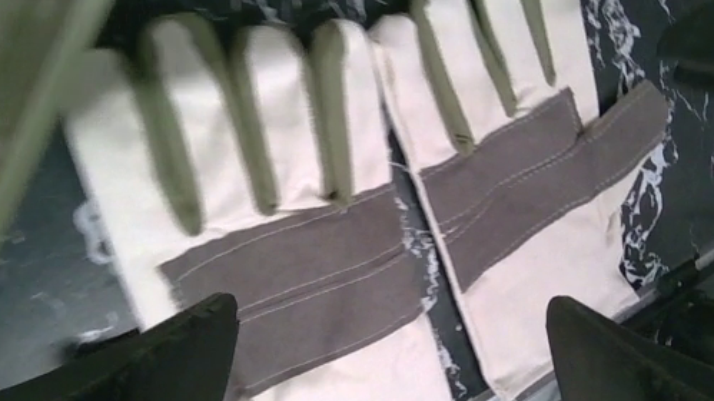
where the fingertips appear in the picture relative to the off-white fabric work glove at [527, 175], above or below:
below
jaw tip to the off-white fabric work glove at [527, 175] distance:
20.1 cm
